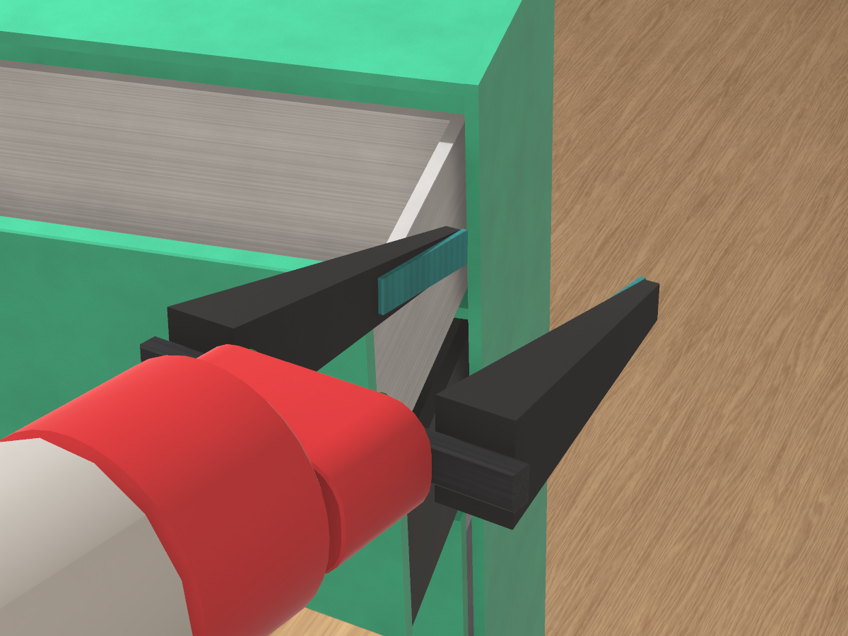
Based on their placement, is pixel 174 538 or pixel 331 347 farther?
pixel 331 347

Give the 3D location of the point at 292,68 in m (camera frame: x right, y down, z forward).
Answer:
(-0.071, -0.135, 0.999)

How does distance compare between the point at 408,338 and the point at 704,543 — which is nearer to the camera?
the point at 408,338

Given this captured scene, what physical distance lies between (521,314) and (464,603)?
19.1cm

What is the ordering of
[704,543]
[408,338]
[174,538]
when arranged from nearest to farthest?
[174,538] → [408,338] → [704,543]

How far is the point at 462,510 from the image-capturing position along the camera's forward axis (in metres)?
0.380

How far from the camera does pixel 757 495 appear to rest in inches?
71.29

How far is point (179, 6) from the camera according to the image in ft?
3.465

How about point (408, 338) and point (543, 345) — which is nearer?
point (543, 345)

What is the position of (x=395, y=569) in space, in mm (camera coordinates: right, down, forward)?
(-16, 139, 1015)

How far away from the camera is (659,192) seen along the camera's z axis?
2.253 m

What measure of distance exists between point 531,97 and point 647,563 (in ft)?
2.425

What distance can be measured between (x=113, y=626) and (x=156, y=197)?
0.818 m

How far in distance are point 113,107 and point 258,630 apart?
0.771 meters

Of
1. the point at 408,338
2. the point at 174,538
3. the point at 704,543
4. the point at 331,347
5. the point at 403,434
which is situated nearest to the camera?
the point at 174,538

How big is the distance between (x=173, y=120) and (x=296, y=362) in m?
0.666

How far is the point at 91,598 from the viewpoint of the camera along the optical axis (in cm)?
30.1

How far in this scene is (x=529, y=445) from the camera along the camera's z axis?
373 mm

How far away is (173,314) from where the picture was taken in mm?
409

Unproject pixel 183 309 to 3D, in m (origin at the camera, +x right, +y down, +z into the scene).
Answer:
(-0.053, -0.002, 0.408)

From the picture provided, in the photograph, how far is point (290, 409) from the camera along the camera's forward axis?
0.365m

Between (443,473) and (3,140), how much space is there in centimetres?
79.6

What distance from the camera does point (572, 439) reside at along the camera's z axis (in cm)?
40.0
